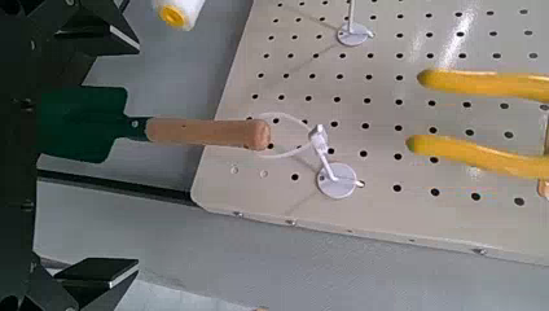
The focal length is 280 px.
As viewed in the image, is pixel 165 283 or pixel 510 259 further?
pixel 165 283

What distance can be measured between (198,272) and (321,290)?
11.5 centimetres

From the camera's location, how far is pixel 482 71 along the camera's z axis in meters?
0.27

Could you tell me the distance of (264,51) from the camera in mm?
330

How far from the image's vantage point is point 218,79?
1.198 feet

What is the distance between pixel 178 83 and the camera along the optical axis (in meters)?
0.38

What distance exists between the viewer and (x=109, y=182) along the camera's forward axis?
31.2 cm

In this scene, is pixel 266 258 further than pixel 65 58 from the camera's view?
No

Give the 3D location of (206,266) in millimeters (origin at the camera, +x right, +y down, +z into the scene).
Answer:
(-66, 104, 266)

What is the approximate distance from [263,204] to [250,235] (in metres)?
0.04

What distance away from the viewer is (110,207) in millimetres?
312

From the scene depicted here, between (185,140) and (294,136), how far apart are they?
11.4 cm

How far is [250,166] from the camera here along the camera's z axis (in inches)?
10.53

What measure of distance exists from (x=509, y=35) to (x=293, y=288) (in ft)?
1.05

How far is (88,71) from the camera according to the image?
43.2 centimetres

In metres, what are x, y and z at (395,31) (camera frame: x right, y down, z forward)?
(0.131, -0.137, 0.304)

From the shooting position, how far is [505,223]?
0.679ft

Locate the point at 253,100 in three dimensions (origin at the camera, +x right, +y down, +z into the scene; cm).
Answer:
(-2.4, -6.1, 30.1)

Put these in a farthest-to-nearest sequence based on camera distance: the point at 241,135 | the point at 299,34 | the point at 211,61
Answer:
the point at 211,61 → the point at 299,34 → the point at 241,135

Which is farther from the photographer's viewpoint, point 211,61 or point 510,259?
point 211,61

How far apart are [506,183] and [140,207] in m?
0.34

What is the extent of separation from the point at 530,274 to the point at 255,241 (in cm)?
22.0

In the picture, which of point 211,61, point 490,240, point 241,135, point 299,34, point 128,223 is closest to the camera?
point 241,135
